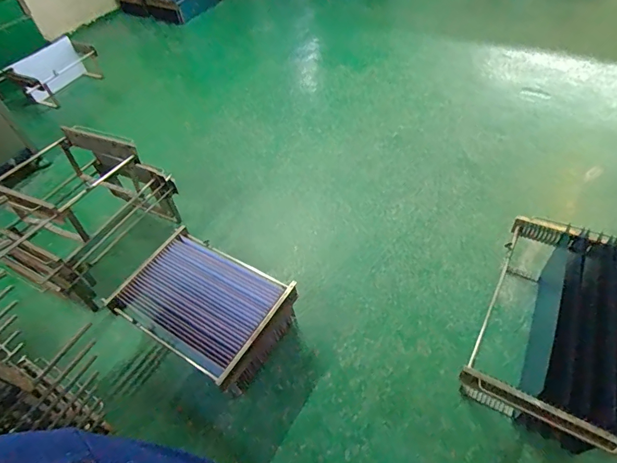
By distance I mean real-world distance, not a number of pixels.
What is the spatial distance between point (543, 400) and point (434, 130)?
164.1cm

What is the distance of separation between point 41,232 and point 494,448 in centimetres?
203.1

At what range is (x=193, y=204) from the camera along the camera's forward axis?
2070 millimetres

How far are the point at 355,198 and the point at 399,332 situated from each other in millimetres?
729

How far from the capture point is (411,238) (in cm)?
181.6

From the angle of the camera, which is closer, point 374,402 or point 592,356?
point 592,356

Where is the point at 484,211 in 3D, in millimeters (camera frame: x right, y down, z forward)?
(843, -93, 1895)

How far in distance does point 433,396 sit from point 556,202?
1.182 metres

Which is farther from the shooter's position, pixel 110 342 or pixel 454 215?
pixel 454 215

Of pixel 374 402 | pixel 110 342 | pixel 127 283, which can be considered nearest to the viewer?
pixel 374 402

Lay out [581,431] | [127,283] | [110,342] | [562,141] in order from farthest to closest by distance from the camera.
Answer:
[562,141], [110,342], [127,283], [581,431]

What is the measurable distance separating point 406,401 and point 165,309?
0.939 m

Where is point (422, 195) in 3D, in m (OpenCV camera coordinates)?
(0.572, -0.179, 1.992)

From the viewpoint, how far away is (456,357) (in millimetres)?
1422

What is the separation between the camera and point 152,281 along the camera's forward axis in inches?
60.19

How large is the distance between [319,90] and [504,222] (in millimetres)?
1512

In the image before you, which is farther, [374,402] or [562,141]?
[562,141]

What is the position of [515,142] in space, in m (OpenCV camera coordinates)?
(1.152, -0.494, 2.205)

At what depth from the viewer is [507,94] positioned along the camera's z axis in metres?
2.446

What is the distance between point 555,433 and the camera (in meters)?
1.243

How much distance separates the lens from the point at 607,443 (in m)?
1.010

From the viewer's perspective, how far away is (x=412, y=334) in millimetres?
1518

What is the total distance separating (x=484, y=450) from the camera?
123.5cm
